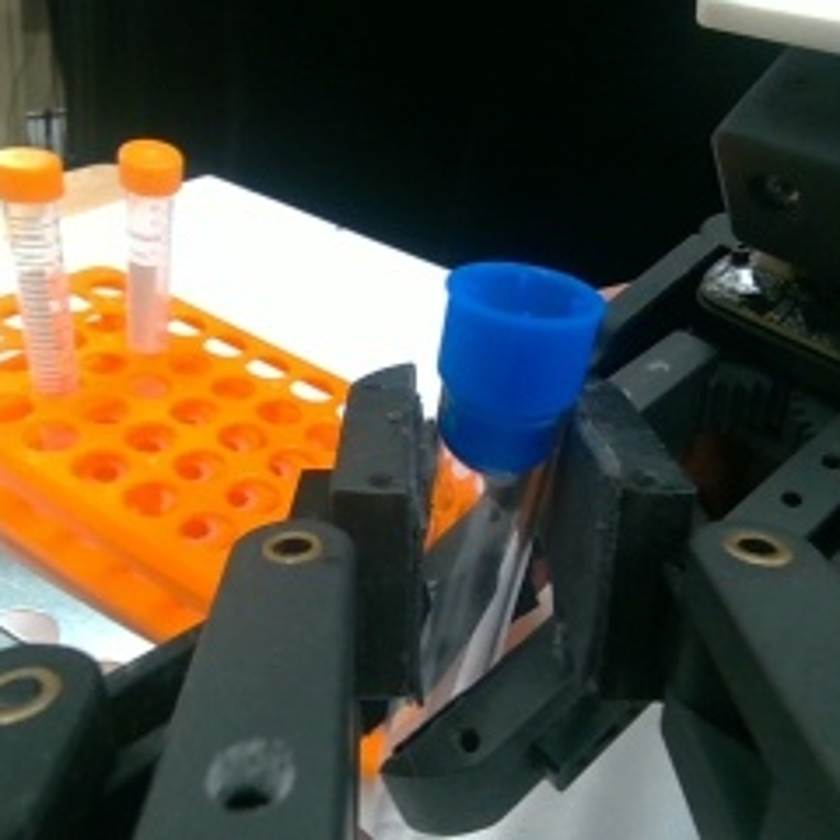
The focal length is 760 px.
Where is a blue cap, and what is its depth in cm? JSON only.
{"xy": [530, 351], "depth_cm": 8.2}
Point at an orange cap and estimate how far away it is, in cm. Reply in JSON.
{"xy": [26, 169], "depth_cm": 22.8}
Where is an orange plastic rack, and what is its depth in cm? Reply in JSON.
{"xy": [124, 474], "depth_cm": 24.9}
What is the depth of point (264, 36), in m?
1.249
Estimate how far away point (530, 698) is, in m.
0.098
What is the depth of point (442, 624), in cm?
9.6
